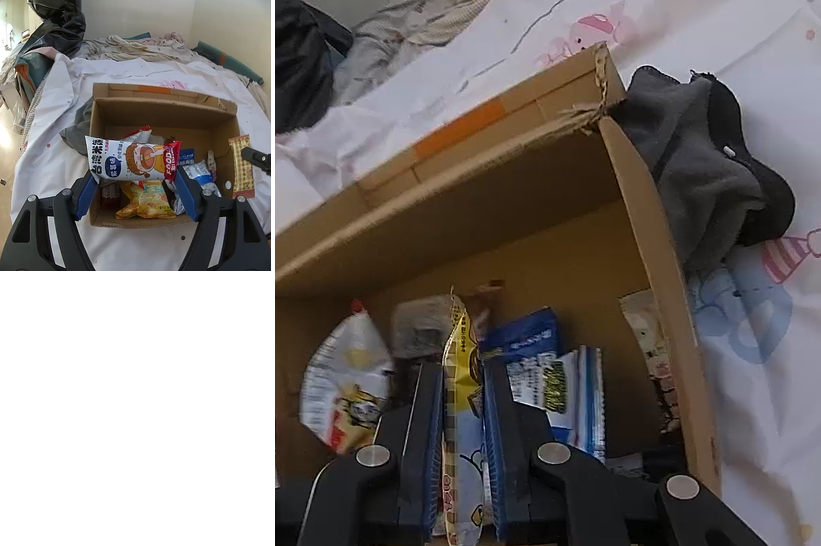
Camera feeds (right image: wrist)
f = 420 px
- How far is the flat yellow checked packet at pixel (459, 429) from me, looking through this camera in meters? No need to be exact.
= 0.11
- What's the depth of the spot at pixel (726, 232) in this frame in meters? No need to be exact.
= 0.24
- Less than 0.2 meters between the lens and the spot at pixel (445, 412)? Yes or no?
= yes
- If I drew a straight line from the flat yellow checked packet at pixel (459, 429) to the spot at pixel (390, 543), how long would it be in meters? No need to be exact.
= 0.05
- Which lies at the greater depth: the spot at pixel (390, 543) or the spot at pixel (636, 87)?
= spot at pixel (636, 87)
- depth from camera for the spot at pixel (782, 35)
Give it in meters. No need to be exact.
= 0.28
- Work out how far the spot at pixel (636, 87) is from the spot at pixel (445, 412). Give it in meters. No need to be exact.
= 0.26
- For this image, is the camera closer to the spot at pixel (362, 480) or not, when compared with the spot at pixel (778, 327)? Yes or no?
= yes
